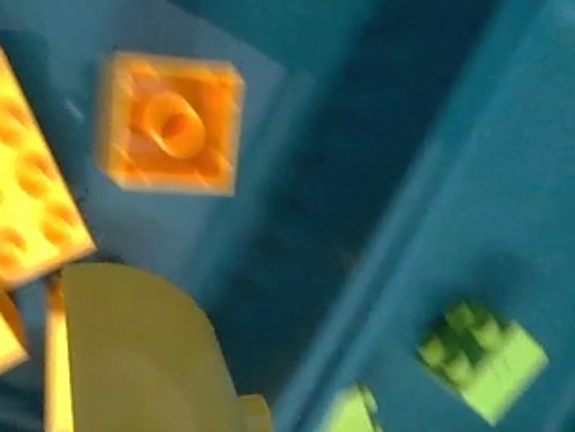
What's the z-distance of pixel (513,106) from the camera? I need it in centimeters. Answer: Roughly 28.1cm.
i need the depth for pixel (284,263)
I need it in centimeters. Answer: Roughly 22.7cm.
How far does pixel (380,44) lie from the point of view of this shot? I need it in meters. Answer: Roughly 0.239m.
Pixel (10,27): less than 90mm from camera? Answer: No.
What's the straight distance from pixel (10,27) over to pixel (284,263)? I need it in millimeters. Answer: Roughly 108mm.
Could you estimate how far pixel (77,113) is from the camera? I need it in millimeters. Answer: Roughly 224mm.
